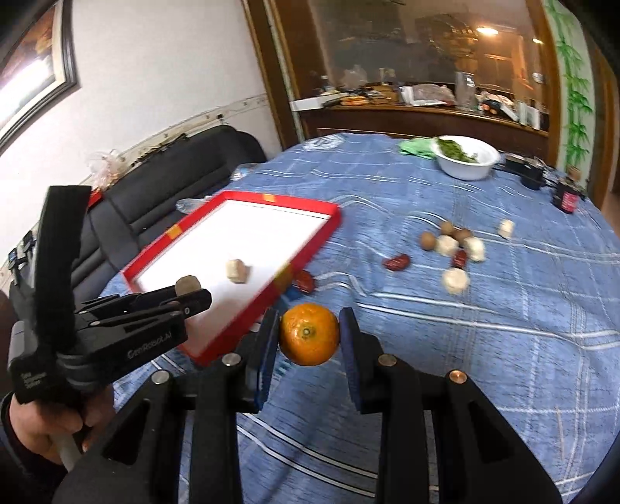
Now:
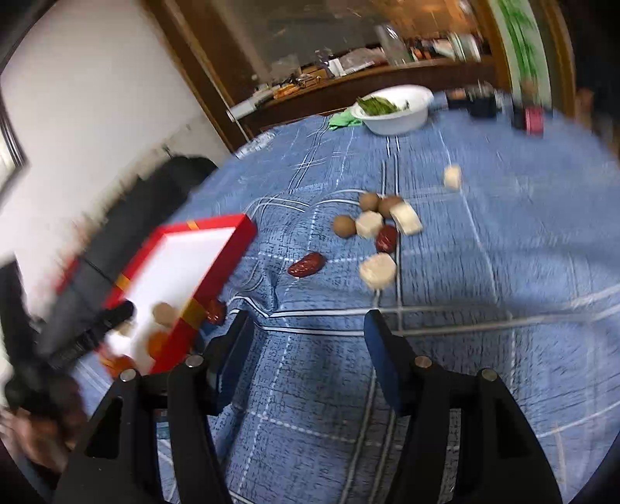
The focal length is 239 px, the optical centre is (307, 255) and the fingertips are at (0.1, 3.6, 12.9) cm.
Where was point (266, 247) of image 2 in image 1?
[364, 238]
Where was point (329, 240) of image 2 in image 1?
[413, 248]
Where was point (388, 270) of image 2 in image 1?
[463, 282]
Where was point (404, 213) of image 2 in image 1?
[475, 245]
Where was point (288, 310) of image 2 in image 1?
[390, 292]
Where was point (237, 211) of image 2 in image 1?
[319, 199]
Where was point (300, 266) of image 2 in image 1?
[395, 262]
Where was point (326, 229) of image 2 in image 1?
[413, 239]
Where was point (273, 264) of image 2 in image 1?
[368, 254]
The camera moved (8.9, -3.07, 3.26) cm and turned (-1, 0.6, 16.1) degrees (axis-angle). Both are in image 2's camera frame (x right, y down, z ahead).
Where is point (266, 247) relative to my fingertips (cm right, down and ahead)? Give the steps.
In image 1: (364, 238)
Lens distortion: small
With the camera's turn undone = (364, 238) rotated by (1, -0.6, -16.1) degrees = (354, 219)
Disparity in x = 354 - 266 = 88 px
Pixels from centre = 354 - 307 = 47 px
Depth = (focal length * move right - pixels from centre * move ahead) / disparity = (239 * 8.9 - 47 * 3.26) / 88 = (2127.1 - 153.22) / 88 = 1973.88 / 88 = 22.4 cm
Right of the camera = (x - centre x) * depth / focal length = (266 - 307) * 22.4 / 239 = -3.8 cm
Down from the camera = (y - centre y) * depth / focal length = (247 - 255) * 22.4 / 239 = -0.7 cm
Offset = (right, down, depth) - fingertips = (-3.8, -0.7, 22.4) - (0.1, 3.6, 12.9) = (-3.9, -4.3, 9.5) cm
Would the fingertips close on that exact spot? no
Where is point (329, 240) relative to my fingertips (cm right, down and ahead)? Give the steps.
In image 1: (413, 248)
Lens distortion: too large to triangulate
Depth by eye ≈ 21.7 cm
Right of the camera = (x - centre x) * depth / focal length = (329 - 307) * 21.7 / 239 = 2.0 cm
Down from the camera = (y - centre y) * depth / focal length = (240 - 255) * 21.7 / 239 = -1.4 cm
Offset = (right, down, depth) - fingertips = (2.0, -1.4, 21.7) - (0.1, 3.6, 12.9) = (1.9, -5.0, 8.8) cm
Would the fingertips close on that exact spot? no
